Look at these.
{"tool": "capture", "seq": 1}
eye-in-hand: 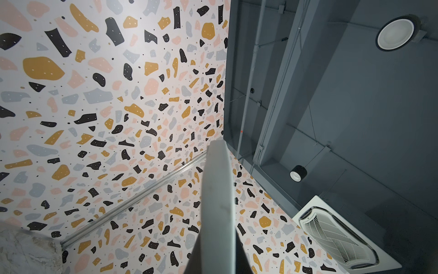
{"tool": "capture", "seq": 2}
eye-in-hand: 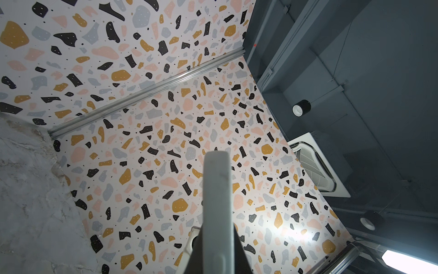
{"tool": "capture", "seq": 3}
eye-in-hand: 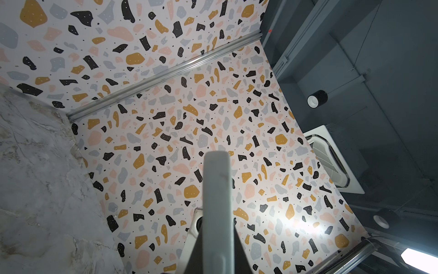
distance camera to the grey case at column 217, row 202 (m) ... 0.065
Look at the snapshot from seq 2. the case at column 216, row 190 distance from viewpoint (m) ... 0.067
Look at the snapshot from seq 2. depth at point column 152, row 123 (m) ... 0.720
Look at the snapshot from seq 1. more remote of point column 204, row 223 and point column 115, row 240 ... point column 115, row 240
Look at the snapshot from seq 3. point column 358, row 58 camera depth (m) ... 2.087
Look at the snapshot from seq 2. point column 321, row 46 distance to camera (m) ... 2.270
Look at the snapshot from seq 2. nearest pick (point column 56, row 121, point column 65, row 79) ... point column 65, row 79
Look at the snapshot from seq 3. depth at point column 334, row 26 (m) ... 2.136
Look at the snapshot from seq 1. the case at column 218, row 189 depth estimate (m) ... 0.069
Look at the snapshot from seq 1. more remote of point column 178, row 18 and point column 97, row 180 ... point column 97, row 180
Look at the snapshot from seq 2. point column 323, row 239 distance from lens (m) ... 0.738
